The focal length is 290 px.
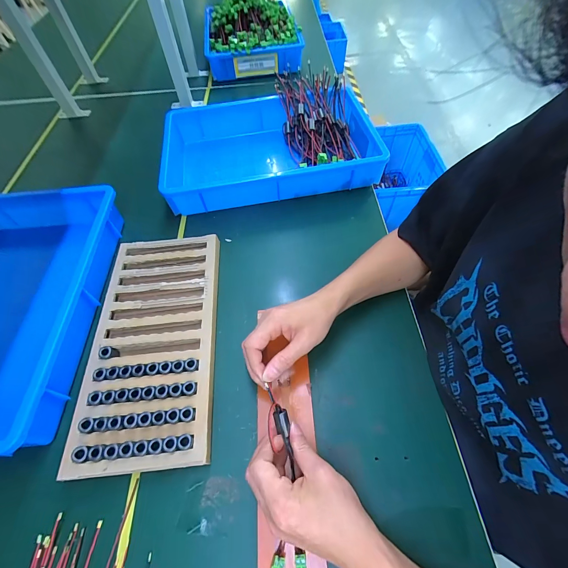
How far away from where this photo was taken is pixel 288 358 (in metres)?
0.347

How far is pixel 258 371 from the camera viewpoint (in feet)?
1.153

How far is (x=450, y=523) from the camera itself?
12.42 inches

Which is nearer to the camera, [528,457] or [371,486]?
[528,457]

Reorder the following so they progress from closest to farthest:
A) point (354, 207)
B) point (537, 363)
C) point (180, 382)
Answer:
point (537, 363) → point (180, 382) → point (354, 207)

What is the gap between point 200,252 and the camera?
51.1 cm

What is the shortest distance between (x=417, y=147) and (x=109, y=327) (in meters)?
1.241

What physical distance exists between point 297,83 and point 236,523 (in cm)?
78.9

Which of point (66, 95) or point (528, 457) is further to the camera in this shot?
point (66, 95)

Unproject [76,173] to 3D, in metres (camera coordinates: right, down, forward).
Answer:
(-0.549, -0.291, 0.775)

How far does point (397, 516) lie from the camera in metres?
0.318

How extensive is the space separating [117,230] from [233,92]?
58.5 centimetres

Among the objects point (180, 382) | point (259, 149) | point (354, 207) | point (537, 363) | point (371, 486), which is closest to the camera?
point (537, 363)

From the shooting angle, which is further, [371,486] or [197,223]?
[197,223]

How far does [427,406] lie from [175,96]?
89.5 cm

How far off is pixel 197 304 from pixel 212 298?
0.024 m

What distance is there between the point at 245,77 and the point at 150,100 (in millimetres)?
270

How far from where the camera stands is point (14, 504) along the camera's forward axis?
346mm

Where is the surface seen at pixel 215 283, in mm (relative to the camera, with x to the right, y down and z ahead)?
(-113, 0, 482)

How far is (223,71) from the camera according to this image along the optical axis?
2.634 ft

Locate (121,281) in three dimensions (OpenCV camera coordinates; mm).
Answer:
(-269, -5, 485)

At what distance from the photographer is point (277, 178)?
531 millimetres

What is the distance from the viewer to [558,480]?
0.227 meters
